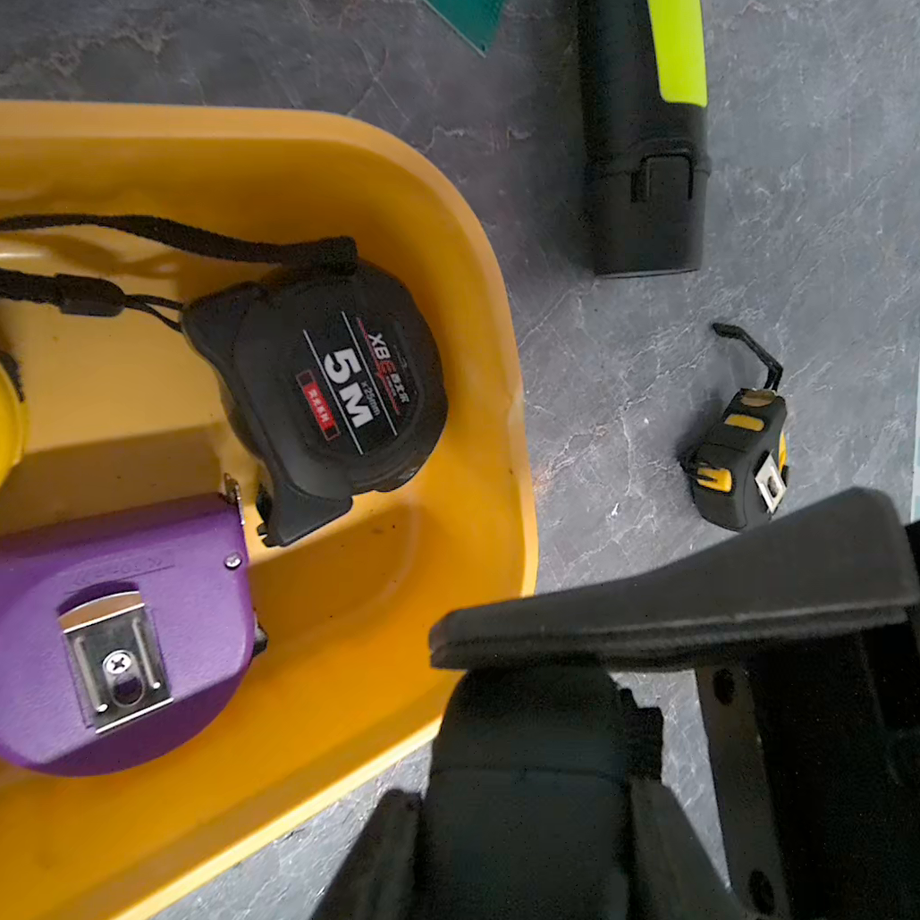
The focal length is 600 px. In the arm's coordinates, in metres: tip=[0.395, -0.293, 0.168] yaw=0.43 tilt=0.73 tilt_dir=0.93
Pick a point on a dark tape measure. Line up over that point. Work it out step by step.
Dark tape measure: pixel (519, 860)
Where the gripper would land: (254, 593)
Gap right in the image: about -0.012 m, ignoring height (the point only appears right of the landing spot because of the viewpoint)
Gap up in the image: about 0.011 m, ignoring height (the point only appears below the landing spot because of the viewpoint)
Image right, in the arm's axes = (cos(yaw), sin(yaw)) = (cos(0.43), sin(0.43)) = (0.909, 0.417)
Image up, in the arm's axes = (-sin(yaw), cos(yaw)) = (-0.417, 0.909)
Move = gap right * image right + gap up * image up = -0.012 * (0.909, 0.417) + 0.011 * (-0.417, 0.909) = (-0.015, 0.005) m
New position = tip + move = (0.395, -0.293) + (-0.015, 0.005) = (0.380, -0.288) m
Length of the move = sqrt((-0.015)^2 + 0.005^2) = 0.016 m
Lined up before moving (within 0.02 m)? 0.016 < 0.02, so yes
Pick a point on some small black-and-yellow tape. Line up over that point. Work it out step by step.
Small black-and-yellow tape: pixel (734, 460)
Where the gripper would land: (254, 593)
Gap right in the image: about 0.239 m
Gap up in the image: about 0.032 m
Image right, in the arm's axes = (cos(yaw), sin(yaw)) = (cos(0.43), sin(0.43)) = (0.909, 0.417)
Image up, in the arm's axes = (-sin(yaw), cos(yaw)) = (-0.417, 0.909)
Move = gap right * image right + gap up * image up = 0.239 * (0.909, 0.417) + 0.032 * (-0.417, 0.909) = (0.204, 0.129) m
New position = tip + move = (0.395, -0.293) + (0.204, 0.129) = (0.599, -0.164) m
Length of the move = sqrt(0.204^2 + 0.129^2) = 0.241 m
Lined up before moving (within 0.02 m)? 0.241 >= 0.02, so no
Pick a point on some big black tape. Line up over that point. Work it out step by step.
Big black tape: pixel (331, 386)
Where the gripper would land: (254, 593)
Gap right in the image: about 0.014 m
Gap up in the image: about 0.067 m
Image right, in the arm's axes = (cos(yaw), sin(yaw)) = (cos(0.43), sin(0.43)) = (0.909, 0.417)
Image up, in the arm's axes = (-sin(yaw), cos(yaw)) = (-0.417, 0.909)
Move = gap right * image right + gap up * image up = 0.014 * (0.909, 0.417) + 0.067 * (-0.417, 0.909) = (-0.015, 0.067) m
New position = tip + move = (0.395, -0.293) + (-0.015, 0.067) = (0.380, -0.226) m
Length of the move = sqrt((-0.015)^2 + 0.067^2) = 0.069 m
Lined up before moving (within 0.02 m)? 0.069 >= 0.02, so no
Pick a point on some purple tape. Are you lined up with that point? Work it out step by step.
Purple tape: pixel (97, 634)
Where the gripper would land: (254, 593)
Gap right in the image: about -0.047 m
Gap up in the image: about 0.006 m, ignoring height (the point only appears below the landing spot because of the viewpoint)
Image right, in the arm's axes = (cos(yaw), sin(yaw)) = (cos(0.43), sin(0.43)) = (0.909, 0.417)
Image up, in the arm's axes = (-sin(yaw), cos(yaw)) = (-0.417, 0.909)
Move = gap right * image right + gap up * image up = -0.047 * (0.909, 0.417) + 0.006 * (-0.417, 0.909) = (-0.045, -0.014) m
New position = tip + move = (0.395, -0.293) + (-0.045, -0.014) = (0.350, -0.307) m
Length of the move = sqrt((-0.045)^2 + (-0.014)^2) = 0.047 m
Lined up (within 0.02 m)? 0.047 >= 0.02, so no
